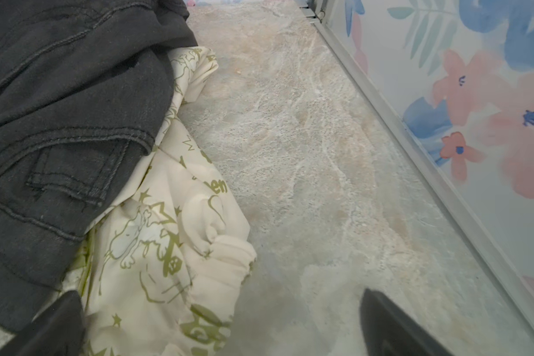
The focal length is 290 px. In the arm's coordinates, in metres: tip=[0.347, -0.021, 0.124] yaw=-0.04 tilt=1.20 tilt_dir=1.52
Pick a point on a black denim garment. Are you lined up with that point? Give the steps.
Black denim garment: at (14, 28)
Where the gripper would land if it went straight down: (216, 338)
Gap right in the picture ≈ -0.142 m
Gap up in the picture ≈ 0.163 m
Picture right, in the arm's axes = (cos(yaw), sin(yaw)) = (cos(-0.04), sin(-0.04)) = (0.999, -0.040)
Picture up, in the arm's axes = (-sin(yaw), cos(yaw)) = (0.040, 0.999)
Move = gap right × picture right + gap up × picture up = -0.142 × (0.999, -0.040) + 0.163 × (0.040, 0.999) = (-0.135, 0.169) m
Target = tip + move = (0.347, -0.021) + (-0.135, 0.169) = (0.212, 0.148) m
Length of the move = √((-0.135)² + 0.169²) = 0.216 m
Lined up (within 0.02 m)? 0.216 ≥ 0.02, so no
